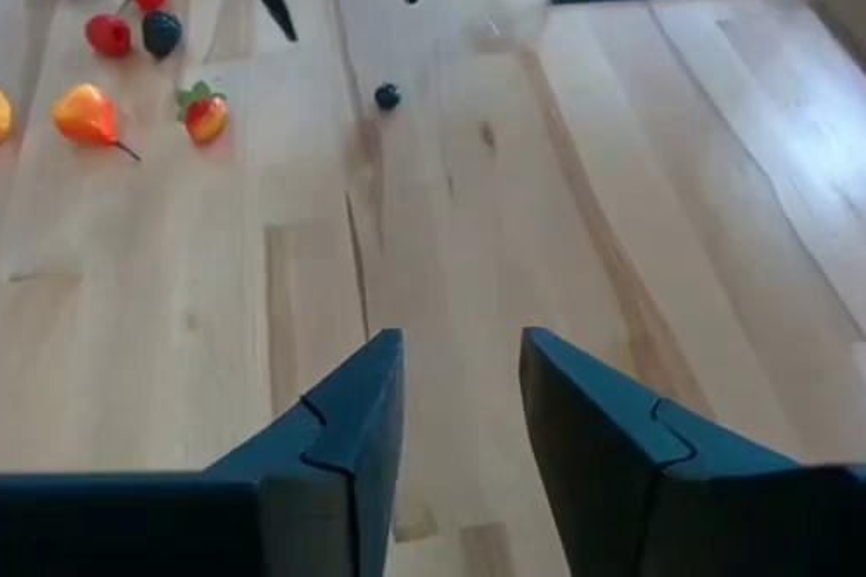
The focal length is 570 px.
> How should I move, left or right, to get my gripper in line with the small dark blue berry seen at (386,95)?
Left.
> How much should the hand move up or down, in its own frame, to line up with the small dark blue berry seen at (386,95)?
Up: 3.1 centimeters.
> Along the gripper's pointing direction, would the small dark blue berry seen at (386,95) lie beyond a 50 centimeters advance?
No.
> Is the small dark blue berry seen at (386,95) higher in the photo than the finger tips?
Yes.
